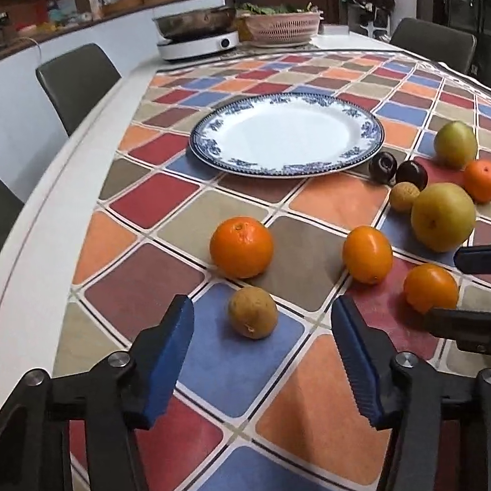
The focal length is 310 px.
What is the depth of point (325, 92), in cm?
45.9
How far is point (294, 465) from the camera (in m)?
0.110
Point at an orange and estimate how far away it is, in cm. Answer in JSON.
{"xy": [242, 245], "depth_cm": 18.1}
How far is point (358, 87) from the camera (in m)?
0.470
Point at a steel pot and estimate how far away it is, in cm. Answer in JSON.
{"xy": [186, 26], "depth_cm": 71.0}
